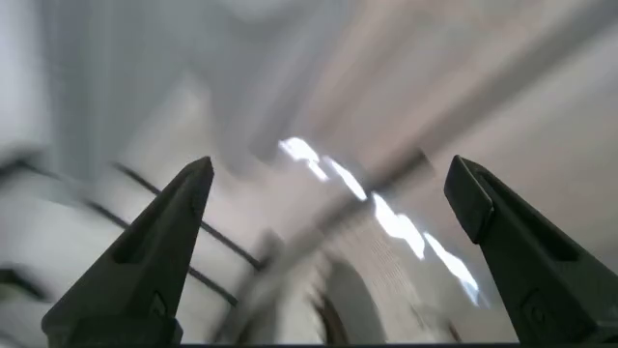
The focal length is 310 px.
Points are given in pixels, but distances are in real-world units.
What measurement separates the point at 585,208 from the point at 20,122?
192.0 cm

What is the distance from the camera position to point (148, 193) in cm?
99.1

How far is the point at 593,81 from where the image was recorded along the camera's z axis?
909mm

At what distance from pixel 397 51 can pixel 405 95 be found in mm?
170

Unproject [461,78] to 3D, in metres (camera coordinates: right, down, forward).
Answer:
(0.543, -0.333, 1.074)

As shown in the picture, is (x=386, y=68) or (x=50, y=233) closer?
(x=50, y=233)

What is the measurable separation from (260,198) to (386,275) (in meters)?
0.573

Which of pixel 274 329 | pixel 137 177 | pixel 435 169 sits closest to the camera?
pixel 274 329

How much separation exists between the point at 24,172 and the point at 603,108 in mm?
1699

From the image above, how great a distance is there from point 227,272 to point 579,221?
1.334m

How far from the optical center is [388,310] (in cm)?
83.3

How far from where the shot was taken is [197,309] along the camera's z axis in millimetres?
898

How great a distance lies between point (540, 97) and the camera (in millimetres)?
1004

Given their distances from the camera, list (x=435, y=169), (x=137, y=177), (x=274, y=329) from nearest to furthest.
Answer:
(x=274, y=329) → (x=137, y=177) → (x=435, y=169)

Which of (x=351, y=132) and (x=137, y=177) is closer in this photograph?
(x=137, y=177)

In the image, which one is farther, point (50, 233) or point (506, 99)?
point (506, 99)

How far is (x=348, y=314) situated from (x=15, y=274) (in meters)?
0.853

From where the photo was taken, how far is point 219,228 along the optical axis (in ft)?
3.481

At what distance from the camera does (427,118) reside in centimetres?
120.8

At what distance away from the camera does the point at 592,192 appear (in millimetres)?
1103

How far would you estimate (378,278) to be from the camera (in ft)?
2.824

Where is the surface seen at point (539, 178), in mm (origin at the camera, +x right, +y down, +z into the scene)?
(885, 14, 1158)

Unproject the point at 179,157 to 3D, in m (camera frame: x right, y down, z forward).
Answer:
(-0.452, -0.063, 1.119)
